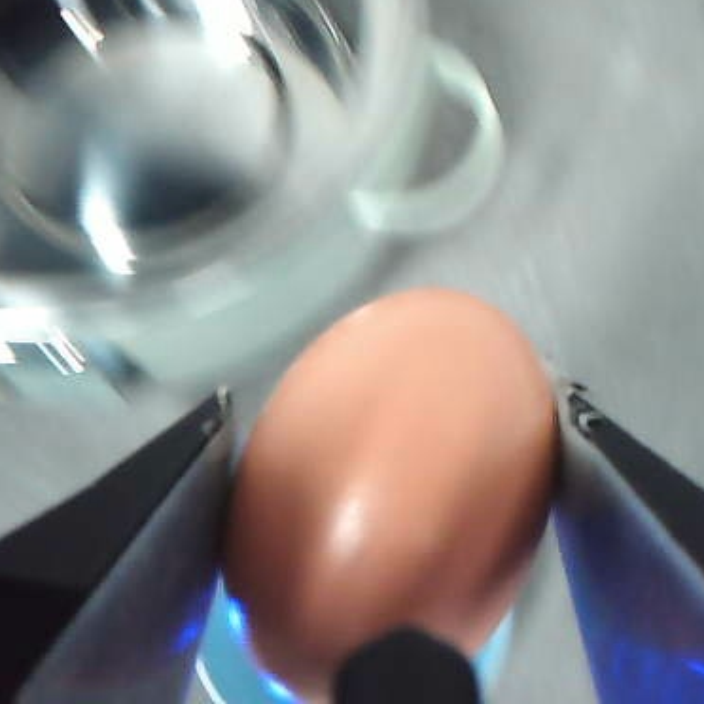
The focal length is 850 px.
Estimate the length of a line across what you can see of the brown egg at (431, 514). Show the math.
Real size ≈ 4.0 cm
Edge pixels: (248, 441), (531, 554)
Size in the image = √((531 − 248)² + (554 − 441)²) = 305 px
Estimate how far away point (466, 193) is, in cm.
30.0
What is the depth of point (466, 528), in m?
0.101
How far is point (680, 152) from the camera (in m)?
0.440
